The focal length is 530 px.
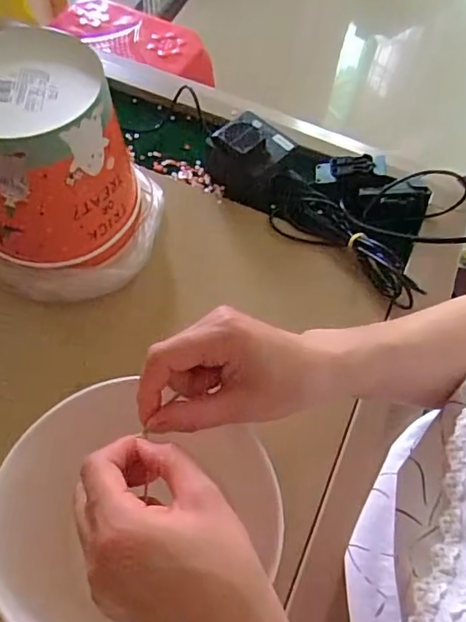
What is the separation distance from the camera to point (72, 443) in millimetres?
326

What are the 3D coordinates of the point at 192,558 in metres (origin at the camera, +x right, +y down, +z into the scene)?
(-0.018, 0.108, 0.231)

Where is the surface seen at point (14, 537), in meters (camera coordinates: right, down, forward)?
(-0.125, 0.130, 0.298)

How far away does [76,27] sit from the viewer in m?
0.999

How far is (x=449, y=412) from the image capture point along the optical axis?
1.265ft

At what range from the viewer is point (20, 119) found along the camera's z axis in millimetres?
394

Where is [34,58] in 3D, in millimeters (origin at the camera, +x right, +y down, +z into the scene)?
(-164, -207, 432)

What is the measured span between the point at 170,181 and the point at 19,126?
22.6 cm

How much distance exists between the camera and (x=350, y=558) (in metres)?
0.403

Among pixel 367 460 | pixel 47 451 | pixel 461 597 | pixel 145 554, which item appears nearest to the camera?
pixel 145 554

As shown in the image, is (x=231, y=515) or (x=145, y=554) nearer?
(x=145, y=554)

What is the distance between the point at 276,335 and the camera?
0.312 meters

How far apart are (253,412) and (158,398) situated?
5.6 cm

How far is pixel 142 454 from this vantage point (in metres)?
0.281

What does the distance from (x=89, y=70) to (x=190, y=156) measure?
0.675 feet

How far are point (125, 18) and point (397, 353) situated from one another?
0.909 m

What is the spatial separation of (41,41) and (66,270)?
0.635 ft

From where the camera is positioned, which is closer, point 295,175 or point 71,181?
point 71,181

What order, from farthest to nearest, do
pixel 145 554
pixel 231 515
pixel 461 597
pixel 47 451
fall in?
pixel 47 451 > pixel 461 597 > pixel 231 515 > pixel 145 554

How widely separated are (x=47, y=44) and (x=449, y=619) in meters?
0.494

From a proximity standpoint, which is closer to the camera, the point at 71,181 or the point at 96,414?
the point at 96,414

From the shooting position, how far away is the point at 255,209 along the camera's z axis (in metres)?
0.586

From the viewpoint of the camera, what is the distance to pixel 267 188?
1.905 ft
